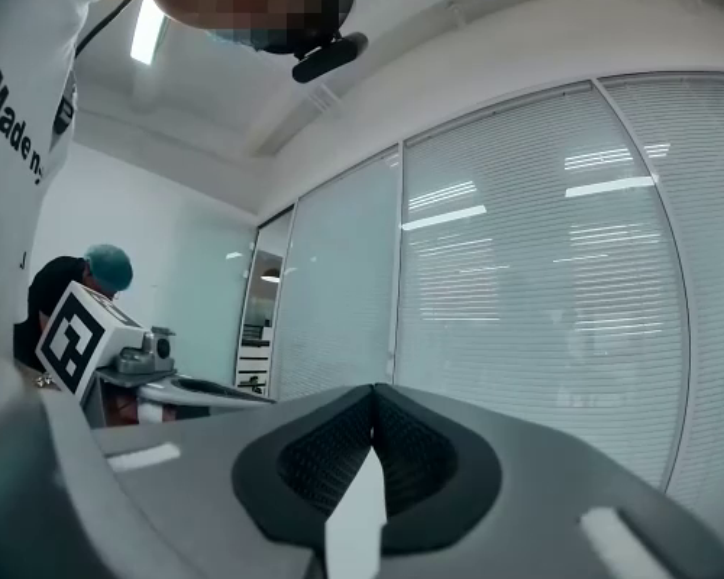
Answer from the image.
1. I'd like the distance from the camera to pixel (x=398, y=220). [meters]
Close to 1.297 meters.
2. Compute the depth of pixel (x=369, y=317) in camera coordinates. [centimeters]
Looks like 131.0 centimeters.
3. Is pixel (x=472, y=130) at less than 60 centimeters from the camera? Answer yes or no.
No.
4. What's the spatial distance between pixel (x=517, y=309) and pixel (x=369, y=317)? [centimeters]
approx 80.2 centimeters
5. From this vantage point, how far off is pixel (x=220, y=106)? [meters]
The depth is 2.427 meters.
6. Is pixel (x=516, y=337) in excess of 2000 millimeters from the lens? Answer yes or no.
No.
